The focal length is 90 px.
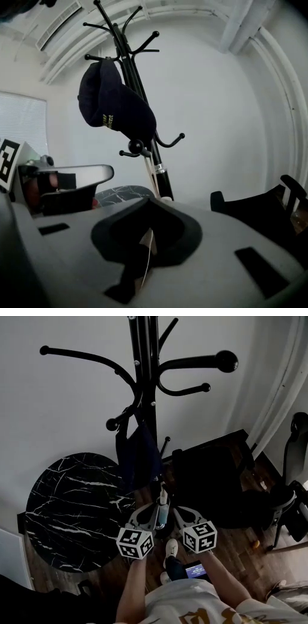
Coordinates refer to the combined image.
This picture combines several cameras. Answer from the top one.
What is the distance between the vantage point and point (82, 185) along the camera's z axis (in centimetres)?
8.9

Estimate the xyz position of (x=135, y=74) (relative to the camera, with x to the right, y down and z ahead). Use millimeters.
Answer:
(-53, -238, 214)

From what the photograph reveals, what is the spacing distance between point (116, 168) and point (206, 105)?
1131 millimetres

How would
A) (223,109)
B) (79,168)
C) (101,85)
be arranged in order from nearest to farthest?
(79,168) < (101,85) < (223,109)

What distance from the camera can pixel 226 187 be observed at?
820mm

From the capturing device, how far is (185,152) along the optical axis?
823mm

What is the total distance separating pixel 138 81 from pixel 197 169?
842 mm

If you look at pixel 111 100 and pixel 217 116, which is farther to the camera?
pixel 217 116

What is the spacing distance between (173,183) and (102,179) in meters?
0.844

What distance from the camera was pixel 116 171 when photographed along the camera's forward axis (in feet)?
3.129

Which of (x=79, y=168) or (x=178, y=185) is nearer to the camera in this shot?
(x=79, y=168)

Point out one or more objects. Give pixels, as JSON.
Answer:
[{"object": "thin pale strip", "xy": [148, 253]}]

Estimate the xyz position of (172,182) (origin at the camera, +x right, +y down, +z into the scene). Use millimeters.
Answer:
(182, 287, 869)

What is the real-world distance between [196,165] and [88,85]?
913 mm

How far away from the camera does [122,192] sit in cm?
72.6

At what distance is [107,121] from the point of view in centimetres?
17.1

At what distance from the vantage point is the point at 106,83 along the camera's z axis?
5.60 inches

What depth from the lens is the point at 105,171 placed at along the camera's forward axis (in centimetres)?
11.5
